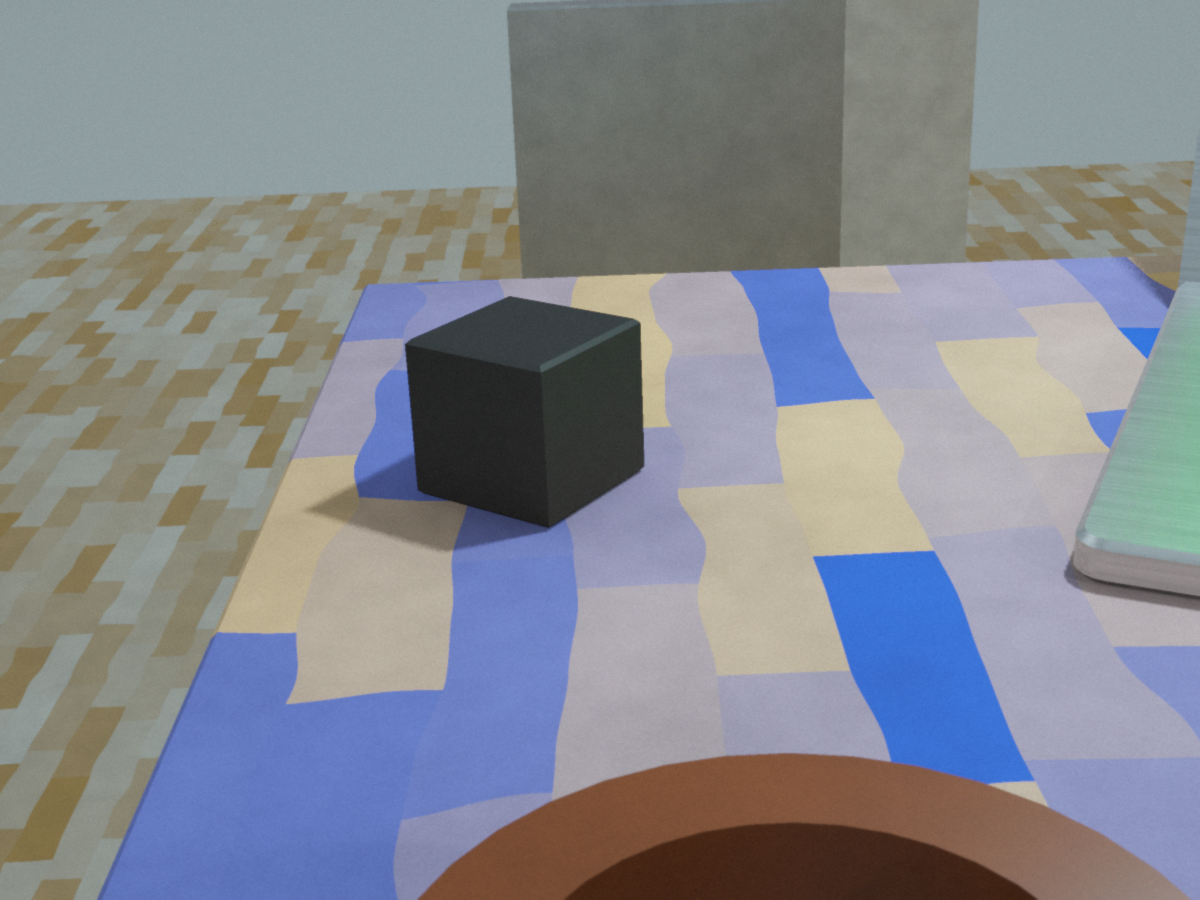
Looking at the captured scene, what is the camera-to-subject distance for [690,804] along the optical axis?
0.773ft

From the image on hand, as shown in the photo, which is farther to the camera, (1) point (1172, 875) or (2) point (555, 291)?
(2) point (555, 291)

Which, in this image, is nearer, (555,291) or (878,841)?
(878,841)

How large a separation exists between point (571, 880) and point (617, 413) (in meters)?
0.239

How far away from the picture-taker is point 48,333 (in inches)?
141.84

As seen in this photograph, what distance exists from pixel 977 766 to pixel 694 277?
1.135ft

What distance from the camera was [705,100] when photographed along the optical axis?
2.236m

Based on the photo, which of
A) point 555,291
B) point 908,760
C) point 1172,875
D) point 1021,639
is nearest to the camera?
point 1172,875

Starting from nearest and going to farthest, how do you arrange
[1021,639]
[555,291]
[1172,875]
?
[1172,875]
[1021,639]
[555,291]

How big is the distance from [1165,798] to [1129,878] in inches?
4.10

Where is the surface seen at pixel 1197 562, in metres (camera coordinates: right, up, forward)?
(0.141, -0.027, 0.380)

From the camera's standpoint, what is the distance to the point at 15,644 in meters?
2.294

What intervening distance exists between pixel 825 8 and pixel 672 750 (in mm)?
1991

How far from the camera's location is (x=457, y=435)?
44.0cm

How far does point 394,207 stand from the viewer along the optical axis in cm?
454.4

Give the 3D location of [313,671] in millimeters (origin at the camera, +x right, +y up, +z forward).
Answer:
(-66, -51, 369)

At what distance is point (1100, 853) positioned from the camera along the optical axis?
22.2 centimetres

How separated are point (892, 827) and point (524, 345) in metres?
0.227

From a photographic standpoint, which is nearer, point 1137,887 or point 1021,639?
point 1137,887

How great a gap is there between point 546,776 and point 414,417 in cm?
14.8

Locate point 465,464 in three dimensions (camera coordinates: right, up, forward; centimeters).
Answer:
(-3.7, -0.4, 44.2)

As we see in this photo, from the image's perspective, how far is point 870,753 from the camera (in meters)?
0.330

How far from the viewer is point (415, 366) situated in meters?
0.440
